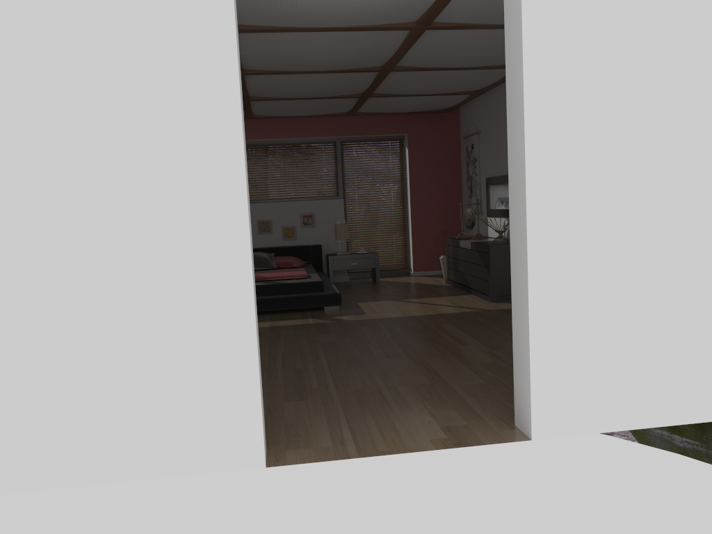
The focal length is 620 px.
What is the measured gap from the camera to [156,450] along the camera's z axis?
2589 mm

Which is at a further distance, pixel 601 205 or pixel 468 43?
pixel 468 43

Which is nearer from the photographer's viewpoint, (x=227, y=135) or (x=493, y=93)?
(x=227, y=135)

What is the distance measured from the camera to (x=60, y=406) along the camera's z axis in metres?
2.52

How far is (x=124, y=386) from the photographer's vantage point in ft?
8.36

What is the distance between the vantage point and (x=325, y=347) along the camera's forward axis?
487 centimetres

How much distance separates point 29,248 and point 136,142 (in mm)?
598

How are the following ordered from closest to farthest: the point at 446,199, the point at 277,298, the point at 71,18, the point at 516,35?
the point at 71,18, the point at 516,35, the point at 277,298, the point at 446,199

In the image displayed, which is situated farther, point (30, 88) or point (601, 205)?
point (601, 205)

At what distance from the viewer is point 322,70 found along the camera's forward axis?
18.9 feet

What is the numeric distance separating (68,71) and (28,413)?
1379 millimetres

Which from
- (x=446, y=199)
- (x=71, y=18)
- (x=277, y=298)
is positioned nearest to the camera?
(x=71, y=18)

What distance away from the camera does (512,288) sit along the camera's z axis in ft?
9.57

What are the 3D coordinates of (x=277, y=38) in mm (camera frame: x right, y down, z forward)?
(-585, -1693, 4571)

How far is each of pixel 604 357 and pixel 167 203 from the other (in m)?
2.04

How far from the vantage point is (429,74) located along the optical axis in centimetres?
612

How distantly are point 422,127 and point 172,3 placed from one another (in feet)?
22.7

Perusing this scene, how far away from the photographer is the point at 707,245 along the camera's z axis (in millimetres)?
2829

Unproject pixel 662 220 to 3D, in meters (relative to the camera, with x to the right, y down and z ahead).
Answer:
(1.39, -0.21, 2.79)

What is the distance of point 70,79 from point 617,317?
8.30 ft

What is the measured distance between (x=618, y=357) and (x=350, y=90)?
15.4 feet

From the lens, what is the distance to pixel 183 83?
2466 mm

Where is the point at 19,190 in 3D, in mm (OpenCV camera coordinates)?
(-1322, -299, 2424)
